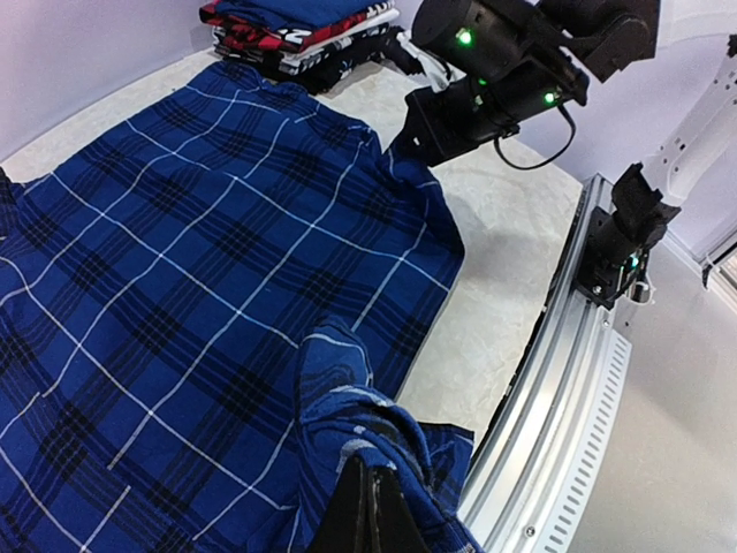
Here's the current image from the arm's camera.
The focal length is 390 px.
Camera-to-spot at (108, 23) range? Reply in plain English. The picture puts the spot at (108, 23) at a depth of 434 millimetres.
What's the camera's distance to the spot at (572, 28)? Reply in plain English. The z-distance from the camera to the spot at (572, 28) is 206 millimetres.
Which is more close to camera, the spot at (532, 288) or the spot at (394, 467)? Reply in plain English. Looking at the spot at (532, 288) and the spot at (394, 467), the camera sits closer to the spot at (394, 467).
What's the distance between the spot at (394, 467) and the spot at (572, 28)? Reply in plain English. The spot at (394, 467) and the spot at (572, 28) are 279 millimetres apart.
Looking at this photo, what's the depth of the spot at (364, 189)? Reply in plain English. The distance between the lens and the spot at (364, 189) is 432 millimetres.
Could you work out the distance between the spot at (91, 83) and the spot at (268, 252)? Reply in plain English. Going straight from the spot at (91, 83) to the spot at (268, 252) covers 455 millimetres.
